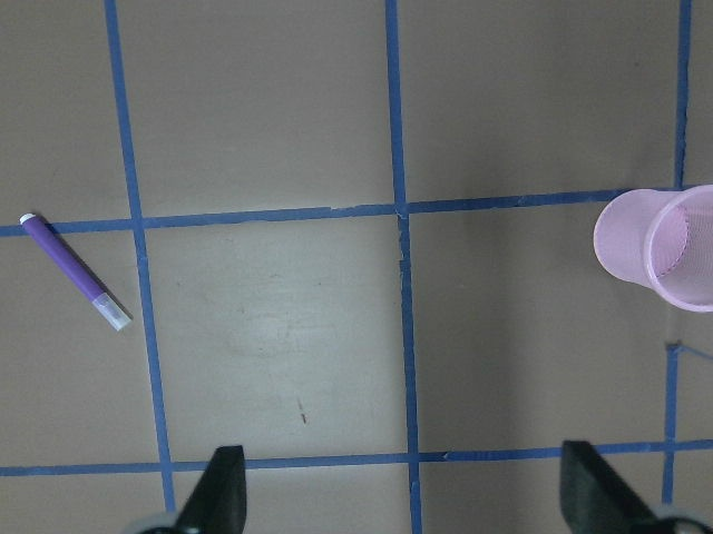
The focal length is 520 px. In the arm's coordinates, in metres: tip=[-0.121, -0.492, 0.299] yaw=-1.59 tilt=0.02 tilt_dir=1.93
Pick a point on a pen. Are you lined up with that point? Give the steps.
Pen: at (33, 225)
Where the gripper would land: (383, 289)
Offset right in the image ≈ -0.314 m
Offset up in the image ≈ 0.065 m
Image right, in the arm's axes = (cos(yaw), sin(yaw)) = (cos(-1.59), sin(-1.59)) = (-0.019, -1.000)
Image up, in the arm's axes = (-sin(yaw), cos(yaw)) = (1.000, -0.019)
Move = offset right * image right + offset up * image up = -0.314 * (-0.019, -1.000) + 0.065 * (1.000, -0.019) = (0.071, 0.313) m
Target = tip + move = (-0.121, -0.492) + (0.071, 0.313) = (-0.050, -0.179) m
Length of the move = sqrt(0.071^2 + 0.313^2) = 0.321 m
Lined up (within 0.02 m)? 0.321 >= 0.02, so no
